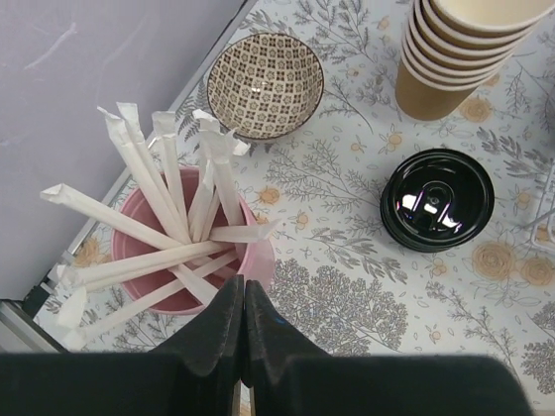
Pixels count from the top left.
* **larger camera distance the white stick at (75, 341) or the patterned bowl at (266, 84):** the patterned bowl
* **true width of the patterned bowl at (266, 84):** 11.7 centimeters
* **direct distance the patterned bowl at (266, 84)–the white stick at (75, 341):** 31.3 centimeters
